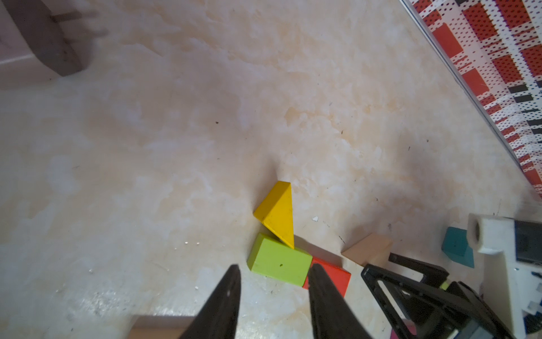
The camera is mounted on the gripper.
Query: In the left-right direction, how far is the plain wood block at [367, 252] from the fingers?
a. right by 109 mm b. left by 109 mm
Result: a. right by 109 mm
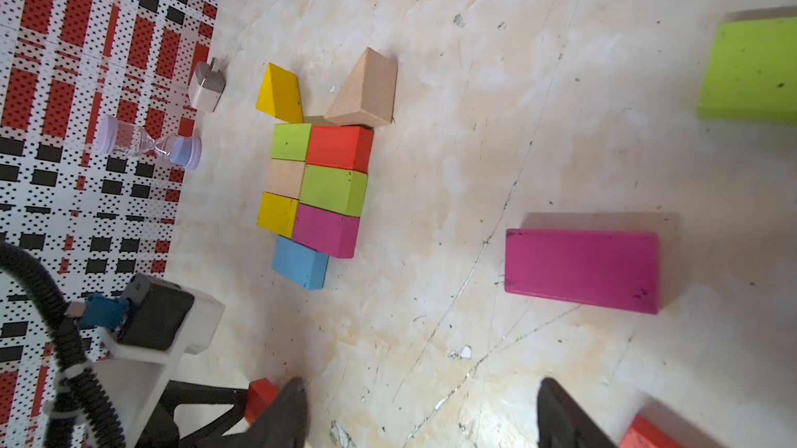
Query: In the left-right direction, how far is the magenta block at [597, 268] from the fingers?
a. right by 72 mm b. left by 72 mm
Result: a. right by 72 mm
